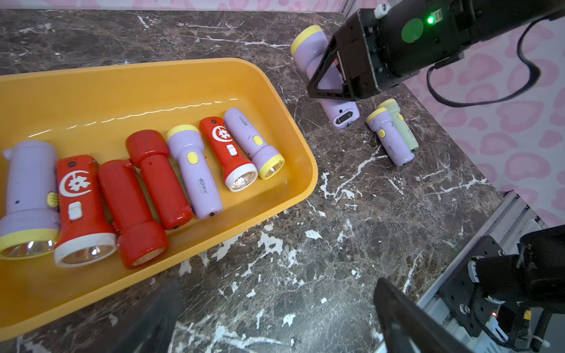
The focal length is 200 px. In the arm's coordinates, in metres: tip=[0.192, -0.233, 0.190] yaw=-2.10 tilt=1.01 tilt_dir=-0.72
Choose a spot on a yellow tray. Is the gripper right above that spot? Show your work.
Yellow tray: at (79, 109)
Going straight down, the gripper lands at: (235, 292)
Gap right in the image ≈ -0.227 m
Gap up in the image ≈ 0.200 m
Image right, in the arm's axes = (cos(yaw), sin(yaw)) = (cos(-2.10), sin(-2.10)) = (-0.505, -0.863)
Image up, in the arm's axes = (-sin(yaw), cos(yaw)) = (0.863, -0.505)
Move = gap right × image right + gap up × image up = -0.227 × (-0.505, -0.863) + 0.200 × (0.863, -0.505) = (0.287, 0.095) m
Goal = tip + move = (0.192, -0.233) + (0.287, 0.095) = (0.479, -0.138) m
Length of the move = √(0.287² + 0.095²) = 0.302 m
Lined up (within 0.02 m)? 0.302 ≥ 0.02, so no
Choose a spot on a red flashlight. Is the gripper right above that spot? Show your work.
Red flashlight: at (146, 145)
Going straight down, the gripper lands at: (235, 292)
Gap right in the image ≈ -0.129 m
Gap up in the image ≈ 0.149 m
Image right, in the arm's axes = (cos(yaw), sin(yaw)) = (cos(-2.10), sin(-2.10)) = (-0.505, -0.863)
Image up, in the arm's axes = (-sin(yaw), cos(yaw)) = (0.863, -0.505)
Move = gap right × image right + gap up × image up = -0.129 × (-0.505, -0.863) + 0.149 × (0.863, -0.505) = (0.194, 0.036) m
Goal = tip + move = (0.192, -0.233) + (0.194, 0.036) = (0.386, -0.197) m
Length of the move = √(0.194² + 0.036²) = 0.197 m
Lined up (within 0.02 m)? 0.197 ≥ 0.02, so no
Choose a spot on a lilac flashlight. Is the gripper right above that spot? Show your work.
Lilac flashlight: at (185, 142)
Going straight down, the gripper lands at: (235, 292)
Gap right in the image ≈ -0.085 m
Gap up in the image ≈ 0.162 m
Image right, in the arm's axes = (cos(yaw), sin(yaw)) = (cos(-2.10), sin(-2.10)) = (-0.505, -0.863)
Image up, in the arm's axes = (-sin(yaw), cos(yaw)) = (0.863, -0.505)
Move = gap right × image right + gap up × image up = -0.085 × (-0.505, -0.863) + 0.162 × (0.863, -0.505) = (0.183, -0.008) m
Goal = tip + move = (0.192, -0.233) + (0.183, -0.008) = (0.375, -0.241) m
Length of the move = √(0.183² + (-0.008)²) = 0.183 m
Lined up (within 0.02 m)? 0.183 ≥ 0.02, so no
